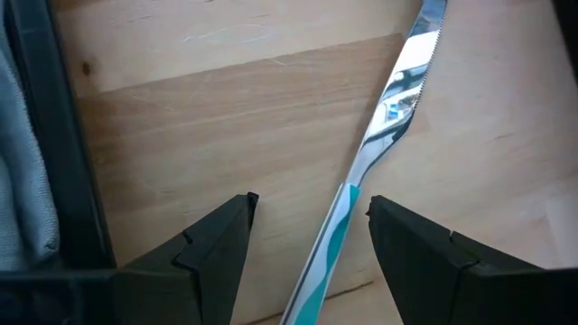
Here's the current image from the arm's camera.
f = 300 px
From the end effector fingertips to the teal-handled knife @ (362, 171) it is 0.022m.
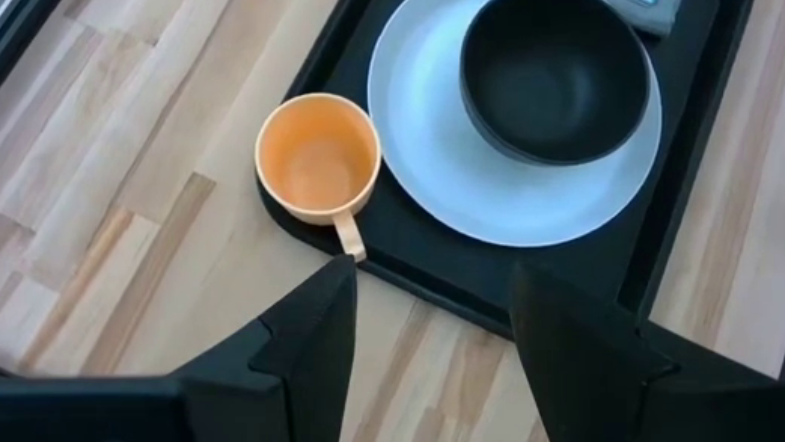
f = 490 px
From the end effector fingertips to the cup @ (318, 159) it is 0.309m.
